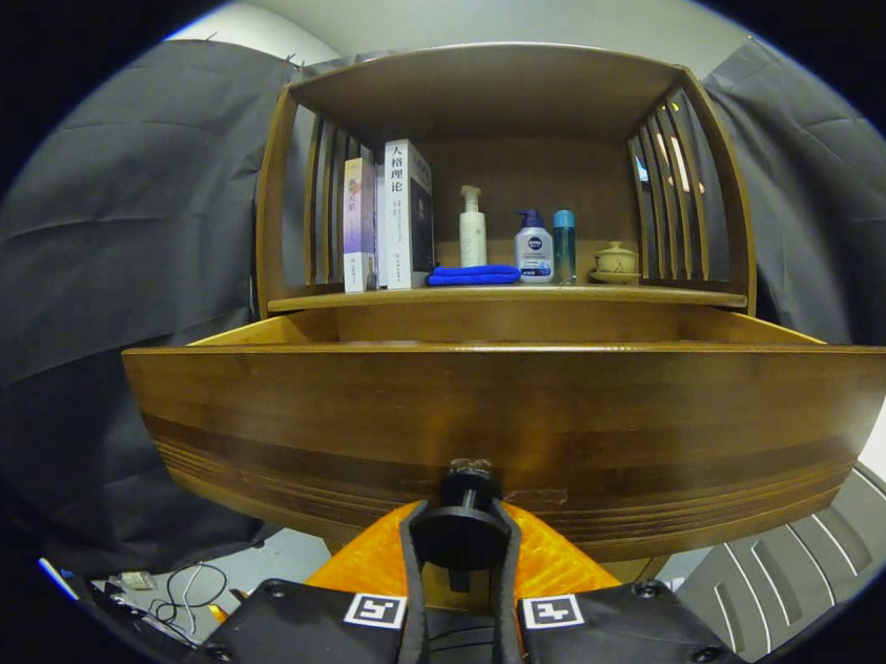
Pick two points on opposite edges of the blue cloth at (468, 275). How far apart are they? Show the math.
Physical size ≈ 13.2 cm
Opposite edges: (429, 277), (519, 273)
Size in pixels = √((519 - 429)² + (277 - 273)²) = 90 px
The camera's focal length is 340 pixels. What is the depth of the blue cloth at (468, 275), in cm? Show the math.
Distance from the camera = focal length × physical size / size in pixels = 340 × 13.2 / 90 = 49.9 cm
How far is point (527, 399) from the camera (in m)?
0.128
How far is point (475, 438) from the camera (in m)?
0.136
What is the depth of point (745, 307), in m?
0.265
